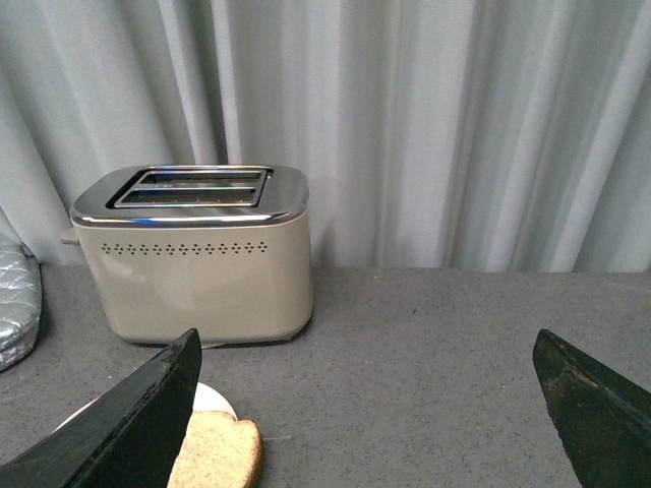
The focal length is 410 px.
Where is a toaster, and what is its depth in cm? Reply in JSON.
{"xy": [198, 254], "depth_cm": 41.3}
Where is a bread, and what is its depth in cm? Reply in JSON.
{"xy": [215, 447], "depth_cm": 35.0}
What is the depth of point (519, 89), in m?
0.52
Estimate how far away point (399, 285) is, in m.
0.61
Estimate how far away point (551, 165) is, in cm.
58.6
